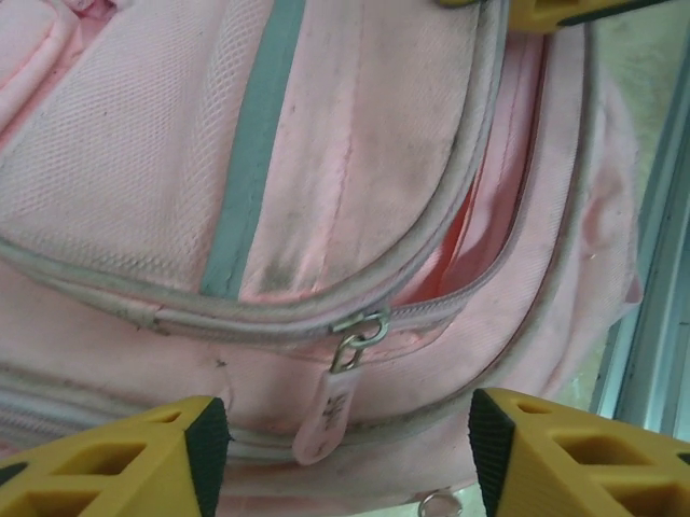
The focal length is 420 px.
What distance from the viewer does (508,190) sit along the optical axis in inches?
5.60

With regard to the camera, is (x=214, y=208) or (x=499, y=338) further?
(x=499, y=338)

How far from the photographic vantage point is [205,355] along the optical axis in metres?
0.112

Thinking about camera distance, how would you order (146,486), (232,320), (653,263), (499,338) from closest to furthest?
(146,486) → (232,320) → (499,338) → (653,263)

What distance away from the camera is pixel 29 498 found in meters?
0.058

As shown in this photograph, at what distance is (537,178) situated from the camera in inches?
5.62

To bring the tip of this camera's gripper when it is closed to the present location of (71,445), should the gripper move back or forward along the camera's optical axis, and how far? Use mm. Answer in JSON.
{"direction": "back", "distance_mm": 24}

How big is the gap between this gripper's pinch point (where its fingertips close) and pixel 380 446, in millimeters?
40

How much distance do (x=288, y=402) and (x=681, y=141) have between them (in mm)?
406

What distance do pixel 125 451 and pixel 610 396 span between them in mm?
253

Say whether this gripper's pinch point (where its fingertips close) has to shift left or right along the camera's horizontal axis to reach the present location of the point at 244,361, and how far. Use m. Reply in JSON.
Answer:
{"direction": "left", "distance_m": 0.028}

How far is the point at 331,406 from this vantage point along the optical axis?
105mm

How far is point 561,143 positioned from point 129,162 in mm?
139

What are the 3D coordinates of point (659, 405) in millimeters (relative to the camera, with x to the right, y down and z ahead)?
(182, 84, 239)

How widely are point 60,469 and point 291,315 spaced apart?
48 millimetres

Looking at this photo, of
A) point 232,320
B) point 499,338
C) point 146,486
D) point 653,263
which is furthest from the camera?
point 653,263

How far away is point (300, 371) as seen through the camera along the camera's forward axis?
114mm

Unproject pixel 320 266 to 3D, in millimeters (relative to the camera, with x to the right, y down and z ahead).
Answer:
(-5, 2, 101)

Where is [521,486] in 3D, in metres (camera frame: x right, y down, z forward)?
(0.030, 0.038, 0.069)

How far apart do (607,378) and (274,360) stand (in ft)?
0.708

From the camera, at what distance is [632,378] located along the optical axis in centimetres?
24.4

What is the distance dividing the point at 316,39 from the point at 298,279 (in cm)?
6.6

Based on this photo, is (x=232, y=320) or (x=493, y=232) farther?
(x=493, y=232)

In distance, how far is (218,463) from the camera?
0.293 ft

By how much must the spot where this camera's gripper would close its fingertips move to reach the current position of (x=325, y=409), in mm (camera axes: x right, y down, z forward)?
(-6, 3, 11)

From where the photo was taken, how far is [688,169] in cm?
33.2

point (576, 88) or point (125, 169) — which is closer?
point (125, 169)
